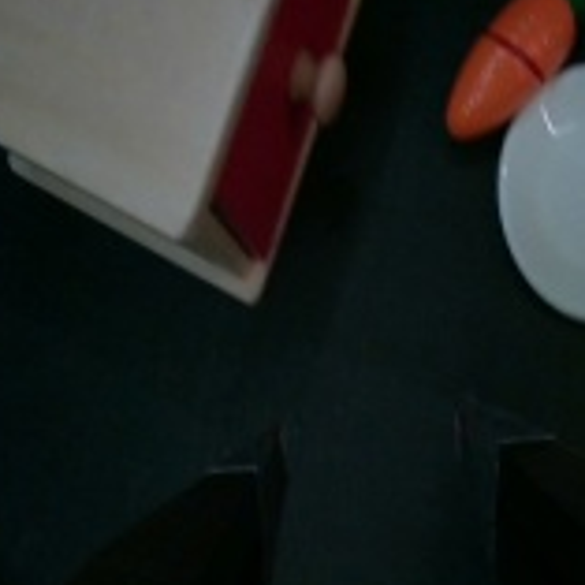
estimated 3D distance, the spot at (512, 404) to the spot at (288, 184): 5.8 inches
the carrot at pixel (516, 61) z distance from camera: 12.1 inches
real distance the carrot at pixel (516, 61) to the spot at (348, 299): 5.2 inches
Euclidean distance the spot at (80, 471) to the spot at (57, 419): 1.0 inches
